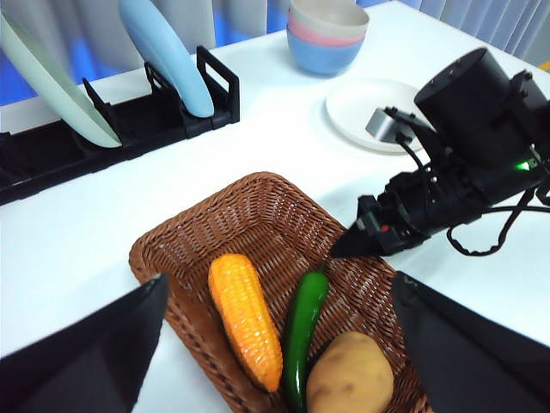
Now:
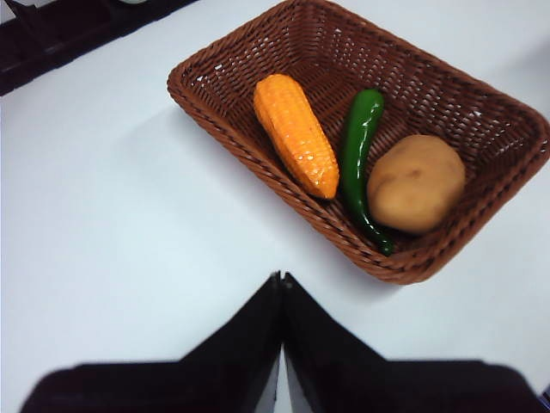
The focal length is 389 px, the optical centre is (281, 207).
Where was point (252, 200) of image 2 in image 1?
[198, 371]
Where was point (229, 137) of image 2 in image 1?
[181, 324]
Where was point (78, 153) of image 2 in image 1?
[29, 300]
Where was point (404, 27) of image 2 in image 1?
[352, 192]
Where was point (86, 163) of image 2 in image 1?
[36, 312]
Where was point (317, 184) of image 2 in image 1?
[260, 379]
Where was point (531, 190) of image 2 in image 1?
hidden
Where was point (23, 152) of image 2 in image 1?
out of view
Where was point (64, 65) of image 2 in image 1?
[30, 197]
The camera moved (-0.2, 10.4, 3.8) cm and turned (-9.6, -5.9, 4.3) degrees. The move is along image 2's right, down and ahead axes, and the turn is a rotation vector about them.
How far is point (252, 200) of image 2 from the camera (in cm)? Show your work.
Match in image 1: (198, 371)
Lens distortion: small
Corrected for the turn = (198, 371) rotated by (9.6, 5.9, -4.3) degrees = (252, 301)
Parallax in y = 301 - 200 = 101 px
Pixels from centre = 301 - 207 = 94 px
Depth = (focal length * move down - pixels from centre * move ahead) / parallax = (389 * 10.4 - 94 * 3.8) / 101 = (4045.6 - 357.2) / 101 = 3688.4 / 101 = 36.5 cm
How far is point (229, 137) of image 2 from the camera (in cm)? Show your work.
Match in image 1: (181, 324)
Lens distortion: small
Corrected for the turn = (181, 324) rotated by (9.6, 5.9, -4.3) degrees = (232, 259)
Parallax in y = 259 - 137 = 122 px
Pixels from centre = 259 - 207 = 52 px
Depth = (focal length * move down - pixels from centre * move ahead) / parallax = (389 * 10.4 - 52 * 3.8) / 122 = (4045.6 - 197.6) / 122 = 3848 / 122 = 31.5 cm
